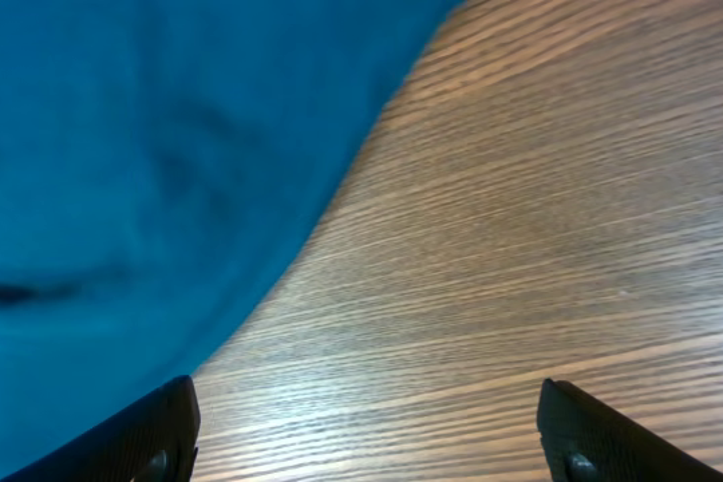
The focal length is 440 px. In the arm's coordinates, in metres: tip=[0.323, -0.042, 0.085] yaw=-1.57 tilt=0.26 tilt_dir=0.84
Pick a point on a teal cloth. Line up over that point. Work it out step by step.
Teal cloth: pixel (162, 118)
Where the gripper would land: (422, 263)
Gap right in the image ≈ -0.118 m
Gap up in the image ≈ 0.061 m
Image right, in the arm's axes = (cos(yaw), sin(yaw)) = (cos(-1.57), sin(-1.57)) = (0.001, -1.000)
Image up, in the arm's axes = (-sin(yaw), cos(yaw)) = (1.000, 0.001)
Move = gap right × image right + gap up × image up = -0.118 × (0.001, -1.000) + 0.061 × (1.000, 0.001) = (0.061, 0.118) m
New position = tip + move = (0.323, -0.042) + (0.061, 0.118) = (0.384, 0.076) m
Distance to move = √(0.061² + 0.118²) = 0.133 m
Lined up to begin with (within 0.02 m)? 0.133 ≥ 0.02, so no
